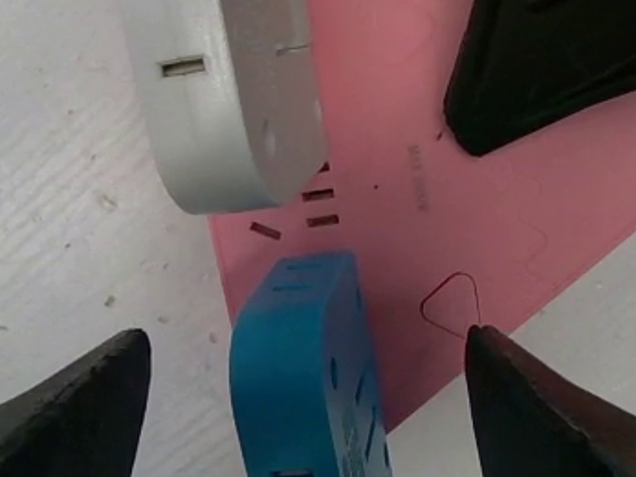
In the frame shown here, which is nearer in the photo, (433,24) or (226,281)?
(433,24)

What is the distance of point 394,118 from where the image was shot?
0.523 feet

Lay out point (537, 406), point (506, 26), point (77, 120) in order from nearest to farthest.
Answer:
point (537, 406), point (506, 26), point (77, 120)

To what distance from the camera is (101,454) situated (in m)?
0.12

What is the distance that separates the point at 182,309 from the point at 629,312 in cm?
13.2

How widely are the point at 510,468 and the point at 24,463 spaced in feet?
0.23

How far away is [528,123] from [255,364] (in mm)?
75

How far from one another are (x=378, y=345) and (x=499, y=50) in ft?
0.24

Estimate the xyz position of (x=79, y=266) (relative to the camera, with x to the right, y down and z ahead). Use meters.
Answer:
(-0.069, 0.008, 0.211)

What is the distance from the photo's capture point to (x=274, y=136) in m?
0.13

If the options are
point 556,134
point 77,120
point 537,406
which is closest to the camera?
point 537,406

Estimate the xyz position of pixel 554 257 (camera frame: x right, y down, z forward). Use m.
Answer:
(0.054, 0.004, 0.162)

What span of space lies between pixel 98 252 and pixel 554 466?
155 millimetres

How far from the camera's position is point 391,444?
218mm

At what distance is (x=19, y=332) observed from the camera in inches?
8.46

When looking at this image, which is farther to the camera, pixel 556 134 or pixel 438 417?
pixel 438 417

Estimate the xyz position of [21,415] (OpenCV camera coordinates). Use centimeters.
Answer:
(-4.1, 2.5, 10.1)

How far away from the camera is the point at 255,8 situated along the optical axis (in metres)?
0.12

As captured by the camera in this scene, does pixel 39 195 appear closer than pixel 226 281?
No

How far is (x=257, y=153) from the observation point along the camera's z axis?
4.67 inches

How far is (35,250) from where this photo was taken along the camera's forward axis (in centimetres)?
21.0

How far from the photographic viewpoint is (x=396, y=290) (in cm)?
16.9

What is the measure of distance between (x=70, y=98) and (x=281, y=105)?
0.311 feet
